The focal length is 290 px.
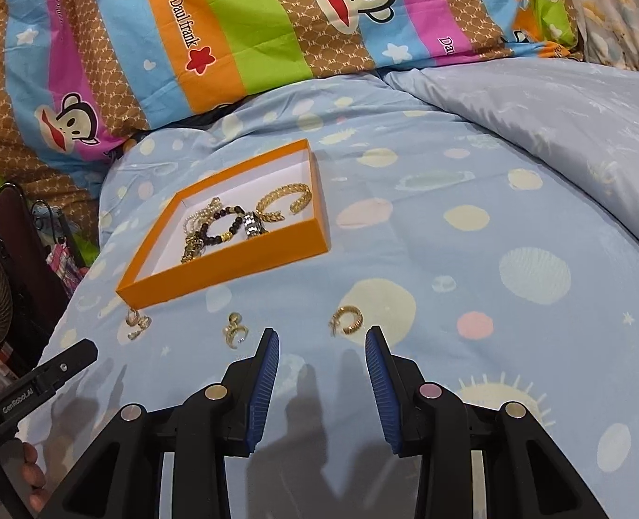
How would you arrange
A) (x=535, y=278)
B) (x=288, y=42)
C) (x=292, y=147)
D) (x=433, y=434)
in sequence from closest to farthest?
(x=433, y=434), (x=535, y=278), (x=292, y=147), (x=288, y=42)

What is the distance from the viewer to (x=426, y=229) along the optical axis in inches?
7.96

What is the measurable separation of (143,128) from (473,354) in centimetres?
78.5

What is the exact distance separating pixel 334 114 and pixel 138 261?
38.7 centimetres

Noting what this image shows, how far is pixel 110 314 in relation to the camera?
0.264 meters

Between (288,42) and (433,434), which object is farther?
(288,42)

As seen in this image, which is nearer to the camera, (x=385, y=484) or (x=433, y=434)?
(x=433, y=434)

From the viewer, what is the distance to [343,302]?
177mm

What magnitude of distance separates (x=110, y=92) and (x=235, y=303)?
68.9 centimetres

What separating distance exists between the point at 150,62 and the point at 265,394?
2.420 ft

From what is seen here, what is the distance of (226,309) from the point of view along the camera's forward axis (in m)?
0.206

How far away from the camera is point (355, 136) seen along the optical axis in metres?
0.396

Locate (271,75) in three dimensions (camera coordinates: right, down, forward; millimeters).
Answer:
(-105, -400, 540)

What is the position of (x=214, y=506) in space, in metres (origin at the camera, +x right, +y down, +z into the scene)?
(-0.021, 0.049, 0.039)

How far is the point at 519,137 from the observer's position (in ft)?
0.780

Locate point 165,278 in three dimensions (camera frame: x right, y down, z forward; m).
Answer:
(-0.131, 0.016, 0.224)

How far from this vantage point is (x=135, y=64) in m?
0.473

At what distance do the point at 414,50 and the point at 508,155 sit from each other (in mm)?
468

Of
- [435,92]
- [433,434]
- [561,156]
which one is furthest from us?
[435,92]

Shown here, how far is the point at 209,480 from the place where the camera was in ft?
0.150

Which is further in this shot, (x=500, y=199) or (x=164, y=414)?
(x=500, y=199)

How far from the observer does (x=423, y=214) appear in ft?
0.709

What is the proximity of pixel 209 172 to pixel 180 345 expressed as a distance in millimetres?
377
